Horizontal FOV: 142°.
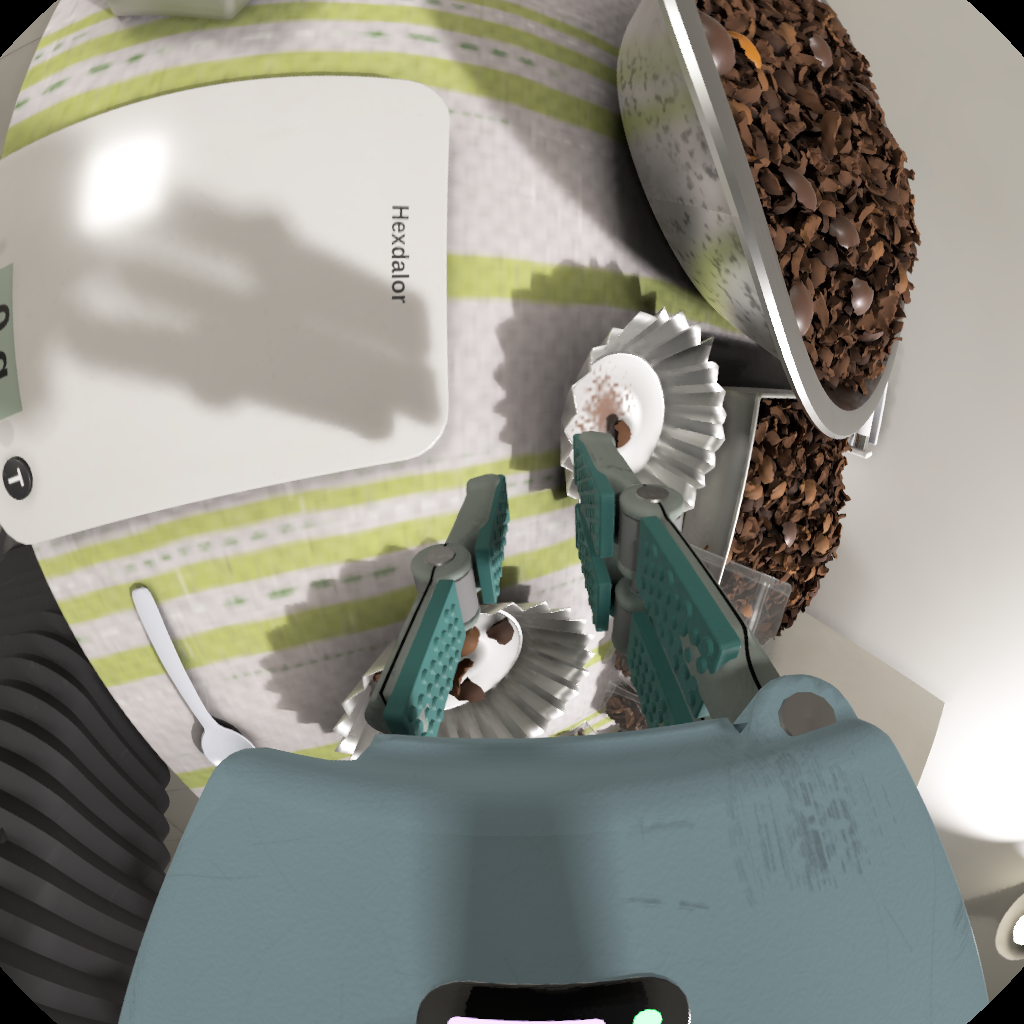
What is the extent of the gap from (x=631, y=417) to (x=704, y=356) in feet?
0.20

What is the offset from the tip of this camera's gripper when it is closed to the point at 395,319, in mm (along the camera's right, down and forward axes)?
(-54, -76, 12)

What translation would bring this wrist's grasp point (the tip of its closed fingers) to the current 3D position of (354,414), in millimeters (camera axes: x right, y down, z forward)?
(-71, -40, 19)

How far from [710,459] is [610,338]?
0.390 ft

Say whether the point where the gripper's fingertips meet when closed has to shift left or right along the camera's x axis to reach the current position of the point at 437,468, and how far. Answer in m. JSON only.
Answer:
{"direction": "left", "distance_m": 0.045}

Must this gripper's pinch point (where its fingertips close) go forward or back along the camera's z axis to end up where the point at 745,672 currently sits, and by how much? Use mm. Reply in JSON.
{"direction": "back", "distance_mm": 82}

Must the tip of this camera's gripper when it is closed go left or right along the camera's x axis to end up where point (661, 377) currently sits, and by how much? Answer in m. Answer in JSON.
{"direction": "right", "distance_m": 0.086}

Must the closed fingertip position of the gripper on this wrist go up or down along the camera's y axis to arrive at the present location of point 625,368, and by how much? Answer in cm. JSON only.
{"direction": "up", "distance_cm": 8.7}

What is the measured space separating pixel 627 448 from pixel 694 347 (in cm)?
7.7

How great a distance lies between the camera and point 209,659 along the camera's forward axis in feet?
0.55

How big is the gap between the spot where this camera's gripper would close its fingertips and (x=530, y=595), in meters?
0.14

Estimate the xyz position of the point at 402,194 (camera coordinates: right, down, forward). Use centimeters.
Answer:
(-4.2, -12.2, 12.2)

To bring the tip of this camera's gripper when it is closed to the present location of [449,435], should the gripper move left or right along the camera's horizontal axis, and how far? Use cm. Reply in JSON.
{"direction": "left", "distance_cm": 3.9}

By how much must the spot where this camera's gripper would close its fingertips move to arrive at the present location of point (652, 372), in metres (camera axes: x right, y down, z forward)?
(0.079, -0.090, 0.109)

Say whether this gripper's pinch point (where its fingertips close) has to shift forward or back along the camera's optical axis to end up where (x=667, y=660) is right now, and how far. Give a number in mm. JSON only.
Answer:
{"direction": "back", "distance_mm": 51}

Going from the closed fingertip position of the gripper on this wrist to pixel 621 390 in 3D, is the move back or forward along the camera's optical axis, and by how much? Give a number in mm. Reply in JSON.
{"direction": "forward", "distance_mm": 102}

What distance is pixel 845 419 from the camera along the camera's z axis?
20.4cm

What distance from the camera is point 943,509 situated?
0.33 metres

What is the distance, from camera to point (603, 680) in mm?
351

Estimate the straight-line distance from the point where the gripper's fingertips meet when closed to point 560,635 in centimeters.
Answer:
14.6
